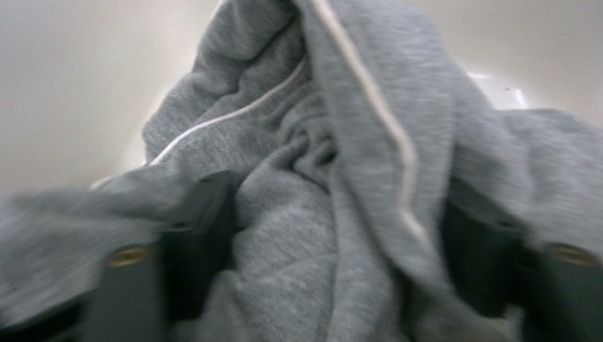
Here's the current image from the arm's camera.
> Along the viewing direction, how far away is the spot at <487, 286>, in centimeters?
It's about 6.6 centimeters away.
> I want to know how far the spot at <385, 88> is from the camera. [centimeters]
Depth: 7.7 centimeters.
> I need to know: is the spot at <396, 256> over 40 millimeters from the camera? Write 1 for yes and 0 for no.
1
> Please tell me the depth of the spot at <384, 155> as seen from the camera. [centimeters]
It's roughly 7.6 centimeters from the lens.
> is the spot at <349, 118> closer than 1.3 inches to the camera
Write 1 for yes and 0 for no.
0
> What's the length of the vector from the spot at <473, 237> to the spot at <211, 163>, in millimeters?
About 75 millimeters, straight-line.
